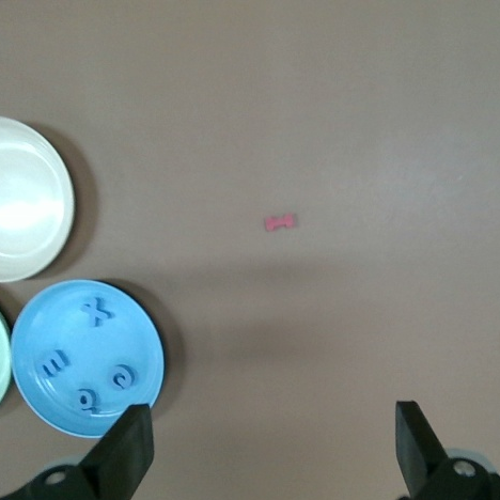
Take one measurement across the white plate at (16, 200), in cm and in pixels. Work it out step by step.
Actual size ≈ 19.2 cm
Edges: (16, 121), (16, 280)
Size in pixels = 280 - 121 = 159 px
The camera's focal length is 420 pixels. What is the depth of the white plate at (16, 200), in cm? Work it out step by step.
Distance from the camera = focal length × actual size / size in pixels = 420 × 19.2 / 159 = 50.7 cm
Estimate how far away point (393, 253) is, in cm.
47.6
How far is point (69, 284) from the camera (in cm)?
49.6
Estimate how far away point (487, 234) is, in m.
0.464
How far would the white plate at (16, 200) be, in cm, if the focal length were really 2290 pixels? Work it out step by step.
Distance from the camera = focal length × actual size / size in pixels = 2290 × 19.2 / 159 = 276.5 cm
